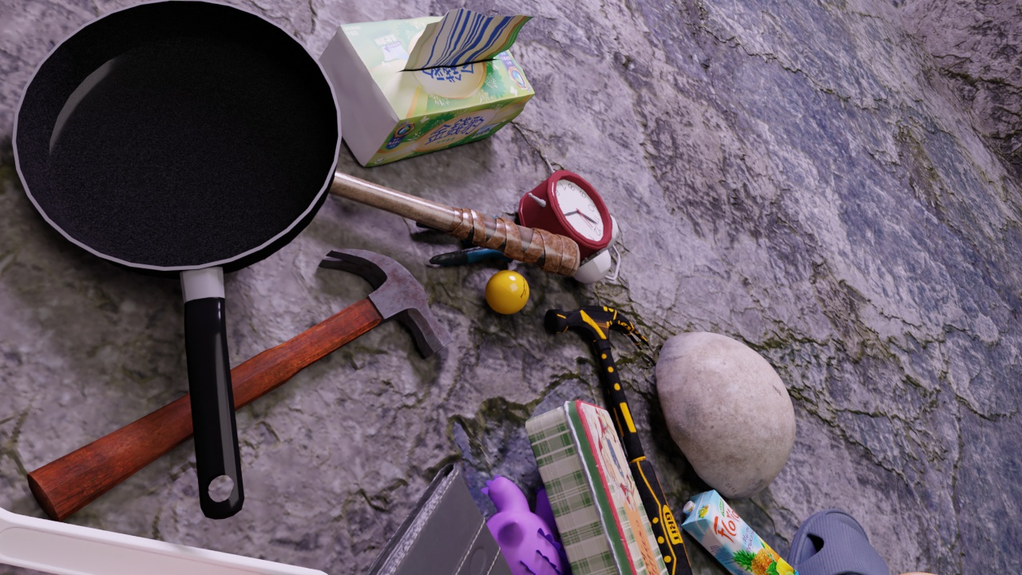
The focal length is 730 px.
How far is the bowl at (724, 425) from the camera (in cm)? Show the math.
Edges: (724, 335), (724, 496)
True size ~ 16.3 cm
Size in the image = 496 - 335 = 161 px
Distance = focal length * true size / size in the image = 730 * 16.3 / 161 = 73.9 cm
